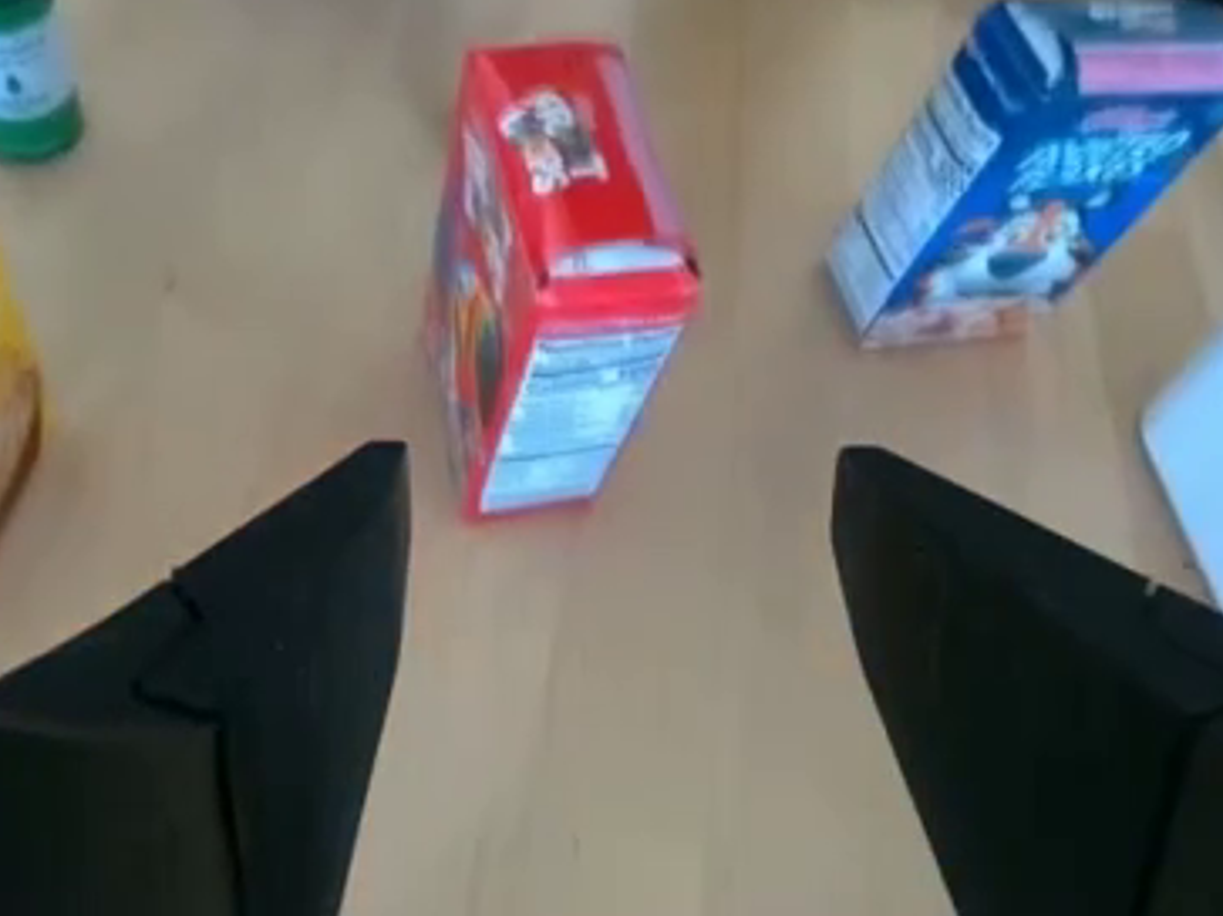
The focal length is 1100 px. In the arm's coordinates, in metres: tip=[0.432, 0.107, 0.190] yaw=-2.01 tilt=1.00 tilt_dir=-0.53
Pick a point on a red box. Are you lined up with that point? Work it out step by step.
Red box: pixel (554, 281)
Spot straight below the gripper: (453, 857)
Error right in the image ≈ 0.007 m
Error up in the image ≈ 0.089 m
Image right, in the arm's axes = (cos(yaw), sin(yaw)) = (cos(-2.01), sin(-2.01)) = (-0.425, -0.905)
Image up, in the arm's axes = (-sin(yaw), cos(yaw)) = (0.905, -0.425)
Move = error right * image right + error up * image up = 0.007 * (-0.425, -0.905) + 0.089 * (0.905, -0.425) = (0.078, -0.044) m
Goal = tip + move = (0.432, 0.107) + (0.078, -0.044) = (0.510, 0.063) m
Distance to move = sqrt(0.078^2 + (-0.044)^2) = 0.090 m
Lined up (within 0.02 m)? 0.090 >= 0.02, so no
